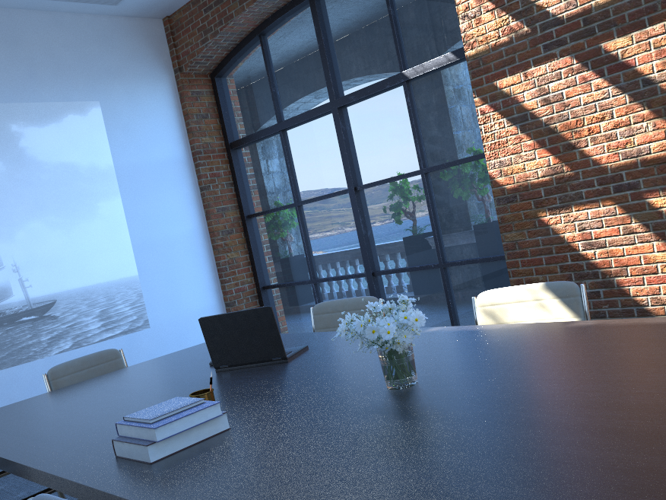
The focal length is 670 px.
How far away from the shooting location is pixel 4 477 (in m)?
5.24

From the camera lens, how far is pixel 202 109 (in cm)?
757

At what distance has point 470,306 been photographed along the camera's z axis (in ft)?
18.9

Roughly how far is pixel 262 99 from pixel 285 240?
1536 mm

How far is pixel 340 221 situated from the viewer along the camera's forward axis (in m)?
6.72

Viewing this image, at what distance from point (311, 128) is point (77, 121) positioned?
2.30 metres

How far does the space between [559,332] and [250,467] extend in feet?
4.52

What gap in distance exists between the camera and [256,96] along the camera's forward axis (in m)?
7.31

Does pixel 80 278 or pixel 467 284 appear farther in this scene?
pixel 80 278

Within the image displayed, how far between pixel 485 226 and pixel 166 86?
3940 mm

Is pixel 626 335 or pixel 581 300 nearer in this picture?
pixel 626 335

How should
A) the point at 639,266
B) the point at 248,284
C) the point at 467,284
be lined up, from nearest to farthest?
1. the point at 639,266
2. the point at 467,284
3. the point at 248,284

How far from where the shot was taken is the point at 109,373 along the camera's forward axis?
13.0ft

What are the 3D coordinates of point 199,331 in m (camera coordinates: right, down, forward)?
(-1.45, 0.89, 7.33)

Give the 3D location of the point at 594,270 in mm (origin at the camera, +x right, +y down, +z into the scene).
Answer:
(1719, 135, 4417)

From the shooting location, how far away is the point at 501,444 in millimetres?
1552

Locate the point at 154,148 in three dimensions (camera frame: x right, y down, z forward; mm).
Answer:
(-1902, -1078, 7223)

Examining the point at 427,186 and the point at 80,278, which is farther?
the point at 80,278

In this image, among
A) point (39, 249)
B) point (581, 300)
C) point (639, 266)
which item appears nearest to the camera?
point (581, 300)

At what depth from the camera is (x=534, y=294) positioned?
10.4ft

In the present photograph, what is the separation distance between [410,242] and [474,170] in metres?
0.95

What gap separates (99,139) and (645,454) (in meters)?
6.42

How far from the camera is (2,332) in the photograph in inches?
236
